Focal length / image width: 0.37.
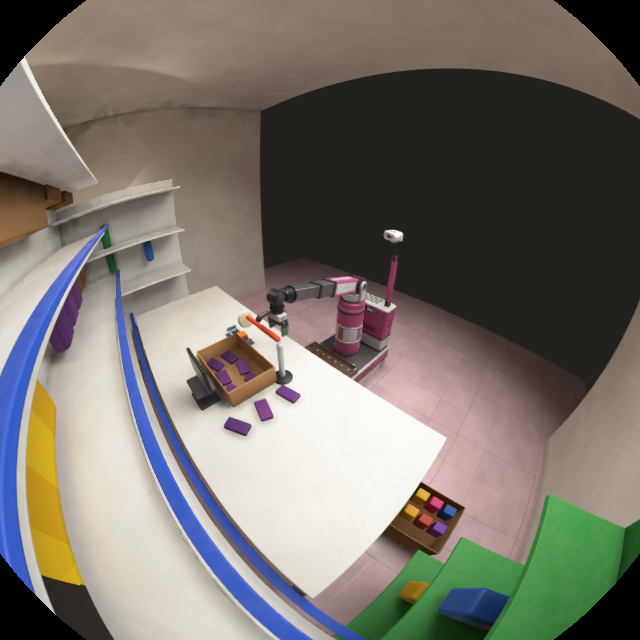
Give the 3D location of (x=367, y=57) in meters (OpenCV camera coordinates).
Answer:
(0.370, -2.044, 1.013)

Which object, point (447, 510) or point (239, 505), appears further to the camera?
point (447, 510)

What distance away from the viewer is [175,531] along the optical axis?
30.9 cm

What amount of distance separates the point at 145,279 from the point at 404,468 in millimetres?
2483

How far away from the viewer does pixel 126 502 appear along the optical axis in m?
0.325

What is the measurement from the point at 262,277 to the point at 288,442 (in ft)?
10.507

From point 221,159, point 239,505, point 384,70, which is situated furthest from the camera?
point 221,159

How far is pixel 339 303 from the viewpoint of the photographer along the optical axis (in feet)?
6.182

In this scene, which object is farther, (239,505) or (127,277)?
(127,277)

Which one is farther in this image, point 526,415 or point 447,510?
point 526,415

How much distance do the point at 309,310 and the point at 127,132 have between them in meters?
3.342

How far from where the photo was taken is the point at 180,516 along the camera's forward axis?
12.28 inches

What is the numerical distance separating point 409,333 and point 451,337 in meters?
0.606

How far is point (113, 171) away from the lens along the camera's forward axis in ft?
5.039

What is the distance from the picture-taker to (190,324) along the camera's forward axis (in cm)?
164.1

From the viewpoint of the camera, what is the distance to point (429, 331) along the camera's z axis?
2.932 metres

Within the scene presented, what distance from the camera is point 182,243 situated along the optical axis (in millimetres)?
2584

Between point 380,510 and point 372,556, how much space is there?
0.749 metres

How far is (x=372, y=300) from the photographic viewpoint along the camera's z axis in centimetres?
208.6

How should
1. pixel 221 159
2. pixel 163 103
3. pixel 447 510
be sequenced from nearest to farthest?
1. pixel 447 510
2. pixel 163 103
3. pixel 221 159

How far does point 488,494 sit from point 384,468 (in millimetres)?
1242

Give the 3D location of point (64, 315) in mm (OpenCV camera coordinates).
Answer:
(-1251, -22, 685)

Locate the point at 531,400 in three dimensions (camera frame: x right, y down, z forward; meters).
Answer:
(2.343, 0.892, 1.802)
